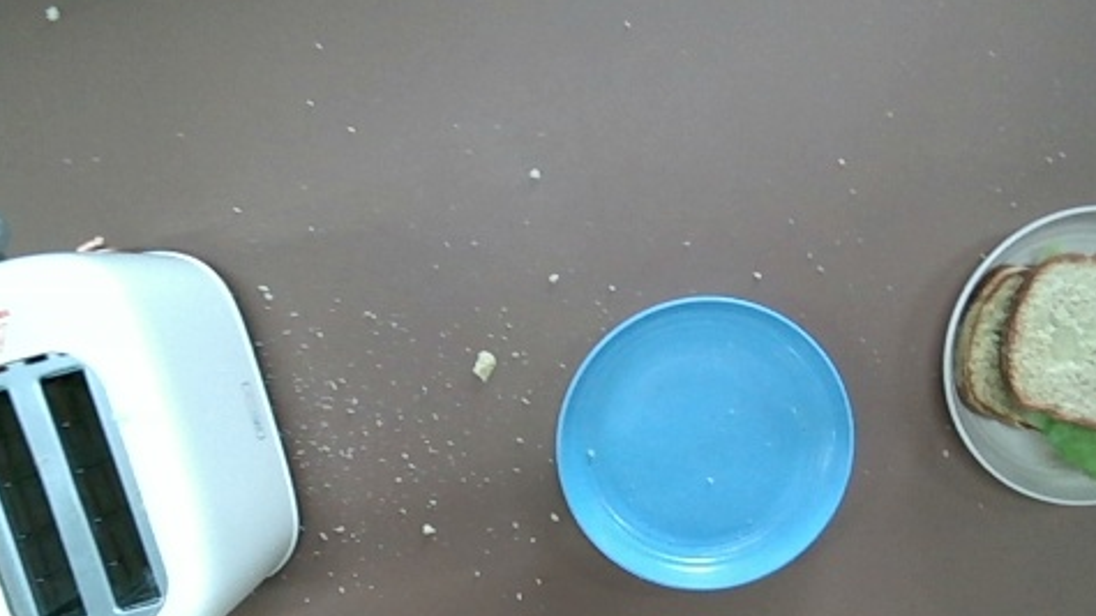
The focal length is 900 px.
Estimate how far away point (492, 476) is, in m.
0.617
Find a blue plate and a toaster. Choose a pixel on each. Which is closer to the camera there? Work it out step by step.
Blue plate: pixel (704, 441), depth ≈ 60.7 cm
Toaster: pixel (95, 430), depth ≈ 46.5 cm
Compare the depths: 46.5 < 60.7
Answer: toaster
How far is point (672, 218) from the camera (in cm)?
59.2
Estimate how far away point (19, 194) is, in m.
0.589
